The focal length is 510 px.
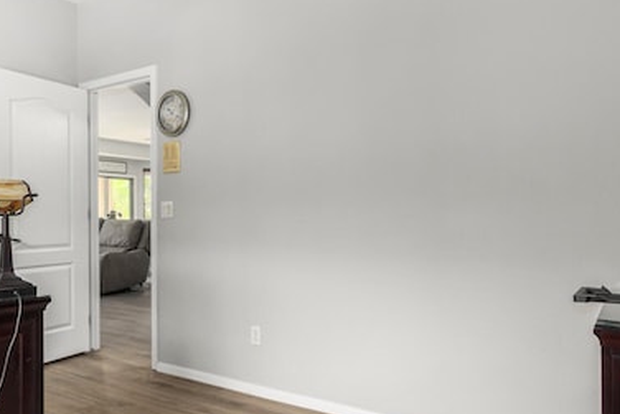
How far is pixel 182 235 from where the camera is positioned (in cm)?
346

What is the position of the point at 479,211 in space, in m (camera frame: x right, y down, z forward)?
(0.78, 0.02, 2.48)

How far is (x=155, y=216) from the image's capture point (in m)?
3.56

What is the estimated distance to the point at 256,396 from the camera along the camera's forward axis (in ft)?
10.3

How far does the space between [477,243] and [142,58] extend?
2.63 metres

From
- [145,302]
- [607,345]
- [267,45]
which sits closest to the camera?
[607,345]

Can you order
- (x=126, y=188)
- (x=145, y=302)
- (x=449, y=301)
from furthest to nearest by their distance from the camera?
1. (x=126, y=188)
2. (x=145, y=302)
3. (x=449, y=301)

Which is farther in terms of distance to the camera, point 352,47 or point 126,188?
point 126,188

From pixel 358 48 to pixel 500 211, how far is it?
1.12 metres

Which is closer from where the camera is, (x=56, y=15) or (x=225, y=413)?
(x=225, y=413)

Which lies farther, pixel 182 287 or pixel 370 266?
pixel 182 287

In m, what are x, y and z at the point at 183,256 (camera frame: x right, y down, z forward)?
(-0.88, 0.34, 3.45)

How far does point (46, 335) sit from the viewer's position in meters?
3.56

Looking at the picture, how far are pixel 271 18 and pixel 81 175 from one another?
196cm

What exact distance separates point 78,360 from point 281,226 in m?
2.03

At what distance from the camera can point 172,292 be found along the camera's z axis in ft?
11.5

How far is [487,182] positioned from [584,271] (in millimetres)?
547

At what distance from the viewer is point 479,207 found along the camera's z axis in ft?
8.12

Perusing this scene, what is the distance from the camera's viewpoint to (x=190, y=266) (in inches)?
135

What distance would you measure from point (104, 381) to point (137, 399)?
45cm

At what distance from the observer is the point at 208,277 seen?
11.0ft

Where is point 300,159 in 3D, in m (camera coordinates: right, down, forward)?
(-0.06, -0.28, 2.98)

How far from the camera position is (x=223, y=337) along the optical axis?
129 inches
